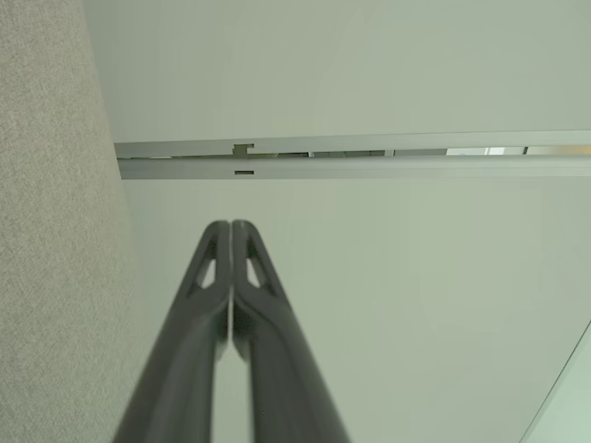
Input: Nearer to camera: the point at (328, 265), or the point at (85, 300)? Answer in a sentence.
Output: Of the point at (328, 265) and the point at (85, 300), the shallower in depth is the point at (85, 300).
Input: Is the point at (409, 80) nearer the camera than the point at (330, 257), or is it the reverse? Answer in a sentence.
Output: Of the point at (330, 257) and the point at (409, 80), the one nearer the lens is the point at (409, 80).
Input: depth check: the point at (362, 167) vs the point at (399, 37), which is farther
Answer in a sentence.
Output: Of the point at (362, 167) and the point at (399, 37), the one farther from the camera is the point at (362, 167).
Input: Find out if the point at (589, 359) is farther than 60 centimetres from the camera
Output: Yes
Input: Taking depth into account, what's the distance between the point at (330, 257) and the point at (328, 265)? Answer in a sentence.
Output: The point at (330, 257) and the point at (328, 265) sit about 1.8 centimetres from each other.
